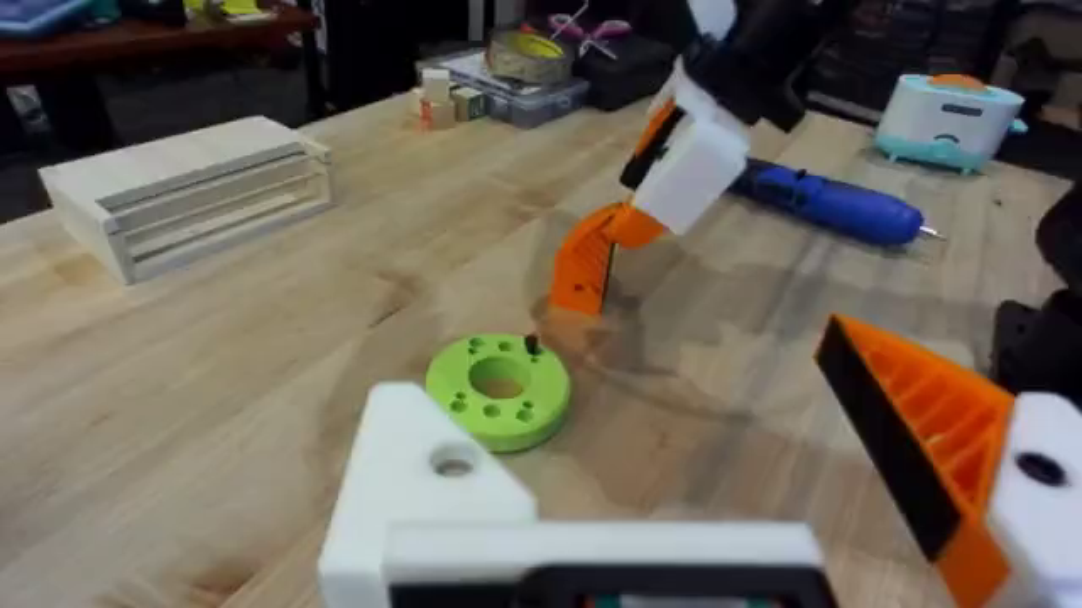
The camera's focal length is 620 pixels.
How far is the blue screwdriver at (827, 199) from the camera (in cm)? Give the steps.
Actual size ≈ 4.7 cm
Edges: (820, 226), (834, 179)
Size in pixels = √((834 - 820)² + (226 - 179)²) = 49 px
Distance = focal length × actual size / size in pixels = 620 × 4.7 / 49 = 59.5 cm
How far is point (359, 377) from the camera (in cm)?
39.3
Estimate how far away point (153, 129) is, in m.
2.607
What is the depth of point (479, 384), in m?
0.389
